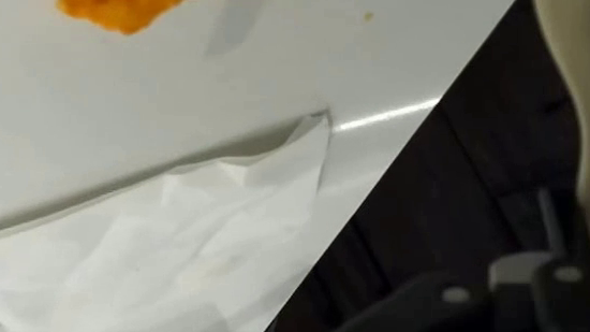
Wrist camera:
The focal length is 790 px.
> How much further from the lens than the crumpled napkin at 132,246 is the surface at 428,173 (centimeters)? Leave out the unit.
122.3
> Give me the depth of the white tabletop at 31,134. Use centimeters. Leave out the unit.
18.9
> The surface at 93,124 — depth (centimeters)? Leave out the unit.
19.5
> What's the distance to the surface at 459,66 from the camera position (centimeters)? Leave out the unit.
25.4
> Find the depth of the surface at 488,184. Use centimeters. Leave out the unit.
148.5
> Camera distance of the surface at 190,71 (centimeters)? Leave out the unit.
19.0
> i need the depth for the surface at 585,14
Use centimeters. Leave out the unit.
13.3
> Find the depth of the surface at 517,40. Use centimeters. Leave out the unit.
157.1
